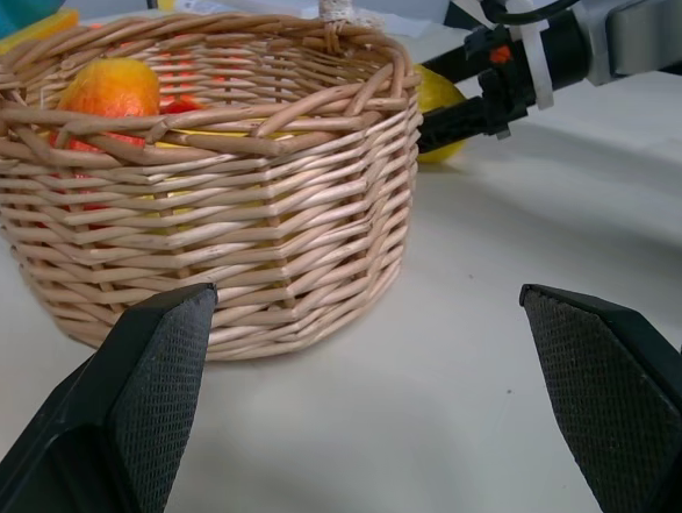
What's nearer the camera in this picture, the basket seen at (x=249, y=254) or the surface at (x=392, y=349)?
Answer:
basket seen at (x=249, y=254)
Can you measure the basket seen at (x=249, y=254) to the surface at (x=293, y=422) in mm? Roughly is fine.
Answer:
69
Nearer to camera: the surface at (x=193, y=180), or the surface at (x=293, y=422)?
Answer:
surface at (x=193, y=180)
please estimate depth for the surface at (x=298, y=333)
[mm] Roughly is fine.
Answer:
186
